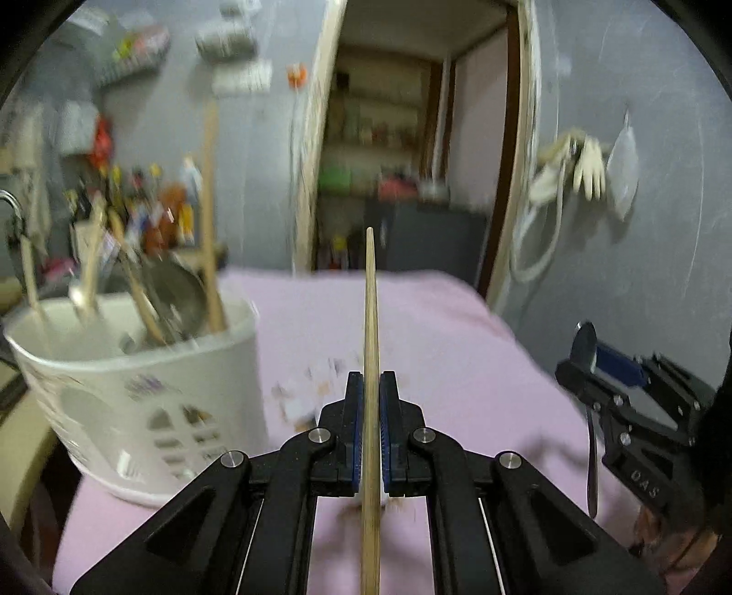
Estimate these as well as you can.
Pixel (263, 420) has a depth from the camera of 15.1 centimeters.
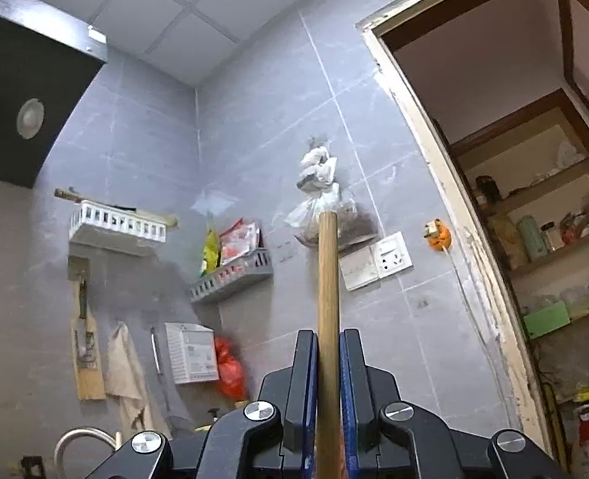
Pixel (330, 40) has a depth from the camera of 107.2 centimeters.
